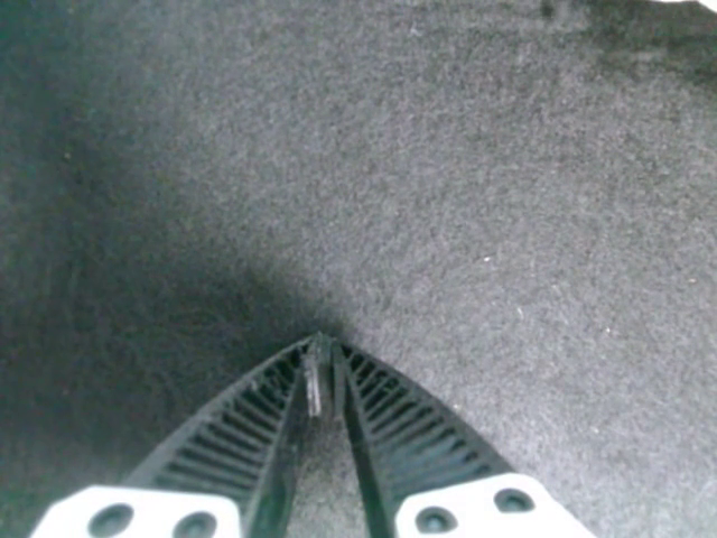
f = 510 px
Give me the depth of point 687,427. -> 5.3 inches
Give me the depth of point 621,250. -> 5.3 inches
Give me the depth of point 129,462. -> 4.6 inches
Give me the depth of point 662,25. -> 5.4 inches
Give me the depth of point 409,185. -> 5.1 inches
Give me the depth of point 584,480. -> 5.2 inches
